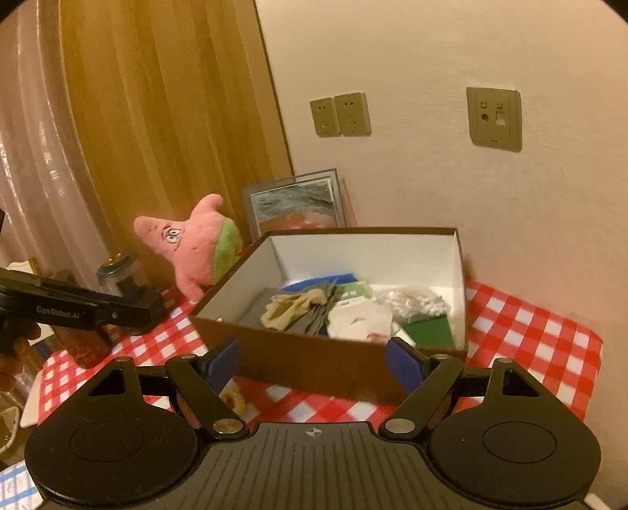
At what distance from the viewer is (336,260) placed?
525 millimetres

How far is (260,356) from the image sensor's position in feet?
1.14

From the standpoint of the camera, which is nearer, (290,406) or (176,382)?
(176,382)

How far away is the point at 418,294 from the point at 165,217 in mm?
566

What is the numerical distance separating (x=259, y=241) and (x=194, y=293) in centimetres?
20.3

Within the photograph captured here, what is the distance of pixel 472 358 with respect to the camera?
13.56 inches

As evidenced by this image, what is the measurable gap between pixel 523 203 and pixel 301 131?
1.789 feet

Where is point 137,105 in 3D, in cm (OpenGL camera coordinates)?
(-38.6, 36.6, -48.3)

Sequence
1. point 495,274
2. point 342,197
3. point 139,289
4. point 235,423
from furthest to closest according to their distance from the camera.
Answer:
point 342,197 > point 139,289 > point 495,274 > point 235,423

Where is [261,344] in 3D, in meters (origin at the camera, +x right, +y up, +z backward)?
(-0.060, -0.085, -0.330)

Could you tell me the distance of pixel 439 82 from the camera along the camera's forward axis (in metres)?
0.35

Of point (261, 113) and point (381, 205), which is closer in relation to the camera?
point (381, 205)

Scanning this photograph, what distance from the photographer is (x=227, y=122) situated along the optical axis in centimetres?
63.2

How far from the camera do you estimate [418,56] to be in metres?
0.35

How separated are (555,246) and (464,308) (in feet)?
0.71

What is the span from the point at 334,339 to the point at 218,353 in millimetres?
186

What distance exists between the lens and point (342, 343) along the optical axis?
0.912 ft

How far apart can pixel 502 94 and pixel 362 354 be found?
389 millimetres

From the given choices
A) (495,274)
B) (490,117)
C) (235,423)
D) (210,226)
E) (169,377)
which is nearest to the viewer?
(235,423)

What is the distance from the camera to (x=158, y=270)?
2.110 ft

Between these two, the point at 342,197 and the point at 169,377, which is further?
the point at 342,197

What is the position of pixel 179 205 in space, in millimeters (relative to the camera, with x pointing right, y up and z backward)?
(-317, 156, -630)

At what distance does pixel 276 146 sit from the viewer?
738 millimetres
